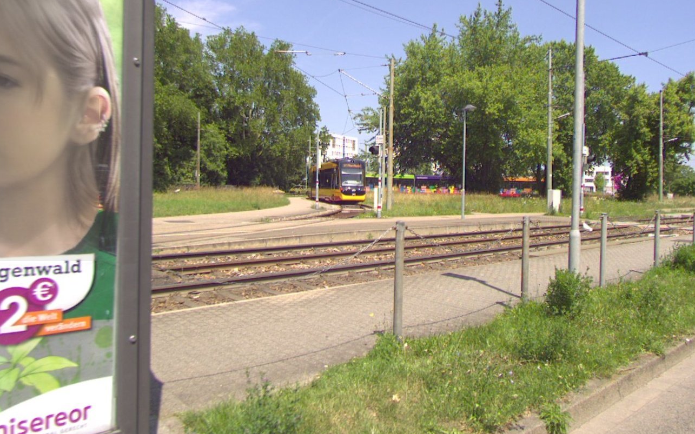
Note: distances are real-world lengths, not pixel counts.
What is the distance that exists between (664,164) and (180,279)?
177 ft

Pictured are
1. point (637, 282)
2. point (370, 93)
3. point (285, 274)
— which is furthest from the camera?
point (370, 93)

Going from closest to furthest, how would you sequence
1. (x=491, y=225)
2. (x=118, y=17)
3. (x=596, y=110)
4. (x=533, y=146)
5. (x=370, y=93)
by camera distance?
(x=118, y=17) < (x=491, y=225) < (x=370, y=93) < (x=533, y=146) < (x=596, y=110)

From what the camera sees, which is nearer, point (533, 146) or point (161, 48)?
point (161, 48)

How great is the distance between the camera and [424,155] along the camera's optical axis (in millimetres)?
59755

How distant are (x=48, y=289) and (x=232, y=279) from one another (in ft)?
7.92

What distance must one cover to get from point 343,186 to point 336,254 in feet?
93.7

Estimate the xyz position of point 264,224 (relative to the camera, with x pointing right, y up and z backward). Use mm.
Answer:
(-2783, -238, -18032)

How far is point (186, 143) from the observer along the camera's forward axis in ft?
245

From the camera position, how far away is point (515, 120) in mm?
51644

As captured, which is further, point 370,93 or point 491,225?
point 370,93

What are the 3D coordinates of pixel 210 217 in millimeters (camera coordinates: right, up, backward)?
(-5209, -2, -20371)

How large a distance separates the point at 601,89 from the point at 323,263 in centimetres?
5699

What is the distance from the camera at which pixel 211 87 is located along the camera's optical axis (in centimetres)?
7642

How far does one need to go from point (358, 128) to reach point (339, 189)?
27.4 m

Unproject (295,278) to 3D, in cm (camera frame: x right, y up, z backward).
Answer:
(-85, -96, -868)

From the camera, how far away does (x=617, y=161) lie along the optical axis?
55070 millimetres

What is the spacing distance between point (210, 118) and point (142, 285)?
7329 centimetres

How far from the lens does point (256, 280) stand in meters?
8.28

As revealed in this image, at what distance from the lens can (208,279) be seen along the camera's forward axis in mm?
7696

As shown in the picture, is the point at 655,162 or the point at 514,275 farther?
the point at 655,162

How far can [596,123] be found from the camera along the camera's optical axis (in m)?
69.4

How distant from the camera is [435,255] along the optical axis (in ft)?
37.1
